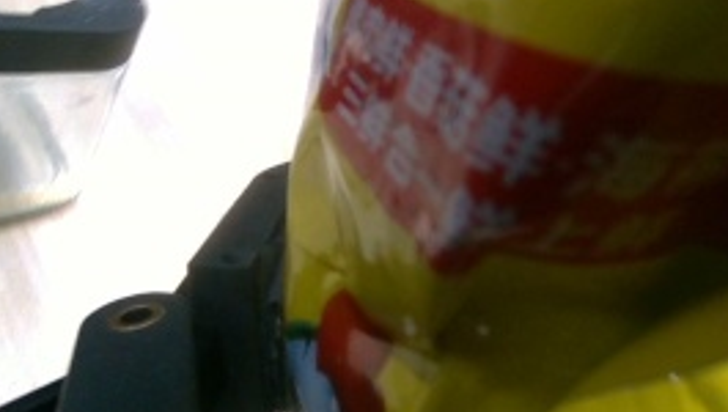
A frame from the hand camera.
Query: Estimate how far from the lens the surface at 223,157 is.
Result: It's roughly 26.7cm from the lens.
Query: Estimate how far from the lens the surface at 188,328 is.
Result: It's roughly 7.3cm from the lens.
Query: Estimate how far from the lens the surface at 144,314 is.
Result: It's roughly 7.6cm from the lens.
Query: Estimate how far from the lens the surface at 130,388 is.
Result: It's roughly 6.4cm from the lens.
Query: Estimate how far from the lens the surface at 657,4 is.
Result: It's roughly 3.8cm from the lens.
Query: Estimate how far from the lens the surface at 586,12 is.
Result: It's roughly 4.0cm from the lens.
